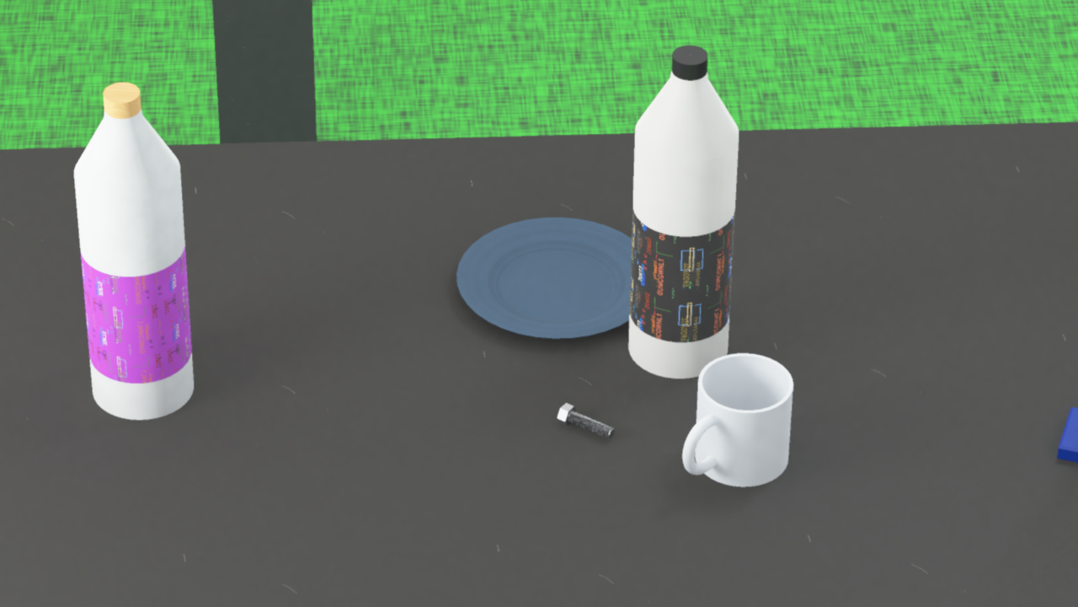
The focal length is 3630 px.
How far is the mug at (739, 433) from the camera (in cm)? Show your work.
Real span ~ 11.3 cm
Endpoints: (729, 484), (757, 354)
Apparent span = sqrt((757 - 729)**2 + (484 - 354)**2) = 133 px
Depth = focal length * real span / apparent span = 3630 * 11.3 / 133 = 308.4 cm
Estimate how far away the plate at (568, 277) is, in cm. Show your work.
Real span ~ 15.7 cm
Endpoints: (456, 277), (630, 277)
Apparent span = 630 - 456 = 174 px
Depth = focal length * real span / apparent span = 3630 * 15.7 / 174 = 327.5 cm
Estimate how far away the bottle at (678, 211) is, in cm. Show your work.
Real span ~ 8.7 cm
Endpoints: (632, 210), (734, 213)
Apparent span = sqrt((734 - 632)**2 + (213 - 210)**2) = 102 px
Depth = focal length * real span / apparent span = 3630 * 8.7 / 102 = 309.6 cm
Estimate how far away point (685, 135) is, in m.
3.046
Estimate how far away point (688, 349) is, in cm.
317.2
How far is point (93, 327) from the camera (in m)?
3.100
